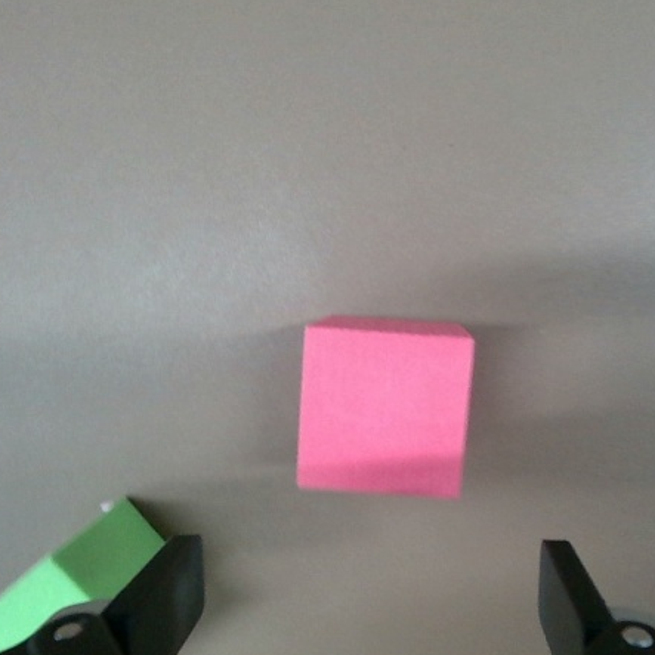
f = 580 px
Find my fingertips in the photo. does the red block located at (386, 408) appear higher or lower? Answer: Higher.
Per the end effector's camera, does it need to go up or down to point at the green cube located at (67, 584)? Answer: Down.
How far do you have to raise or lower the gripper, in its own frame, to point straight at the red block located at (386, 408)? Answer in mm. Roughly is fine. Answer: Up by 38 millimeters.
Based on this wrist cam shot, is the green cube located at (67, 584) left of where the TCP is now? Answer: Yes.
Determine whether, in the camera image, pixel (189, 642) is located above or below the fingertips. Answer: Below.
